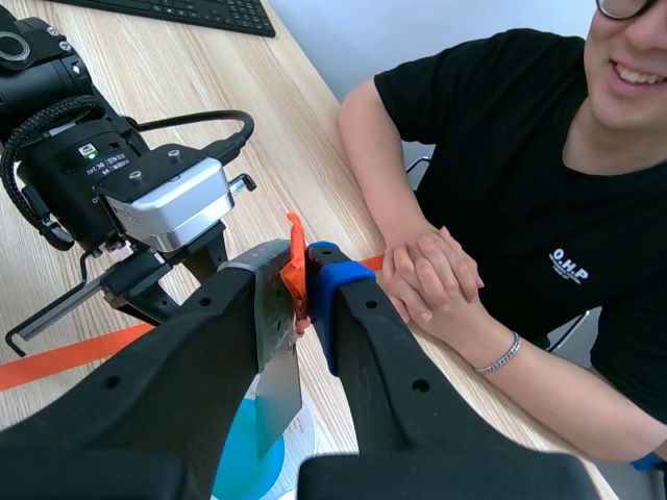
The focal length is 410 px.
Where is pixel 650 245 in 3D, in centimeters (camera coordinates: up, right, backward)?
(0.2, 37.6, -48.6)

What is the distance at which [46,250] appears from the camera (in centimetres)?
36.9

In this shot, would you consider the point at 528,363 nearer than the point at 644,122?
No

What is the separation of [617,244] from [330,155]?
407 millimetres

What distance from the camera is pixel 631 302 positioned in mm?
513

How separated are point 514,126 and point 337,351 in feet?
1.74

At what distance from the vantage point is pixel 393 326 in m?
0.08

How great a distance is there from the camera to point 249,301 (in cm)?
10.1

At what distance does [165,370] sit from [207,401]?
2.0 cm

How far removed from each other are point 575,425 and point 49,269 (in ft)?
1.92

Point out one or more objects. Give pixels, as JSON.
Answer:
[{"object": "orange-red tag", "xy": [297, 267]}]

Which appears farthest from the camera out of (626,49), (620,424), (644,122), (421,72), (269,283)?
(421,72)

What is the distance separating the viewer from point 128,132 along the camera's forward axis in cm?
25.2

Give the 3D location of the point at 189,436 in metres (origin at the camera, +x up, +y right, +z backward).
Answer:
(-0.036, -0.029, -0.077)

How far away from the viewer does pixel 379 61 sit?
894 mm

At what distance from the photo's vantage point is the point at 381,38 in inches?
33.70

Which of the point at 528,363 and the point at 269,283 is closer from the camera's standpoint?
the point at 269,283

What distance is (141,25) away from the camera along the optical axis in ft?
2.00
